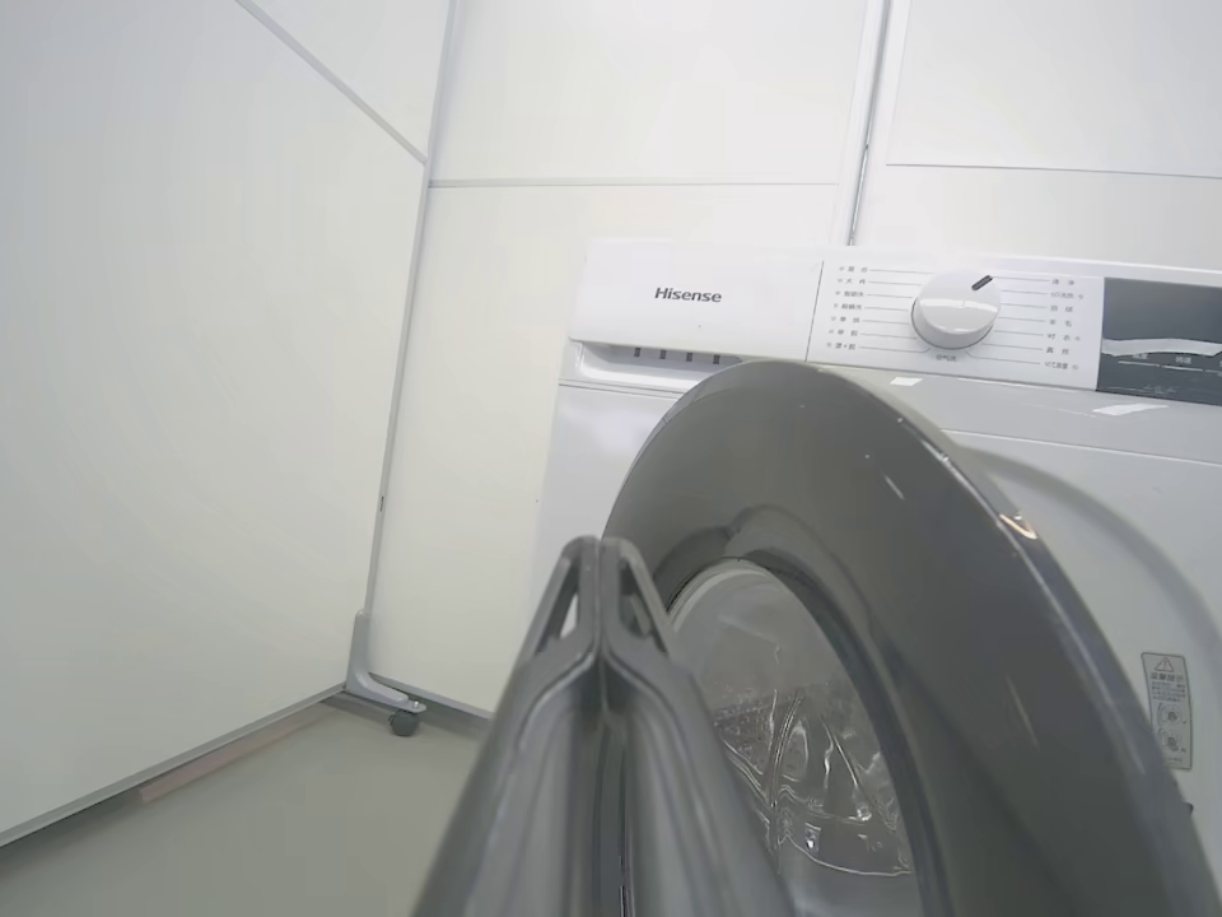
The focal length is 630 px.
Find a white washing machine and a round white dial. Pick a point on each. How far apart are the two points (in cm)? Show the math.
White washing machine: pixel (1170, 399), depth ≈ 35.9 cm
Round white dial: pixel (955, 307), depth ≈ 38.7 cm
Difference in the image plane ≈ 12.7 cm
Depth difference = 38.7 − 35.9 = 2.8 cm
Total distance = √(difference in the image plane² + depth difference²) = √(12.7² + 2.8²) = 13.0 cm
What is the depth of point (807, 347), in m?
0.424
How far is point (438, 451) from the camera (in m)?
0.950
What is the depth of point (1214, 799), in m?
0.357
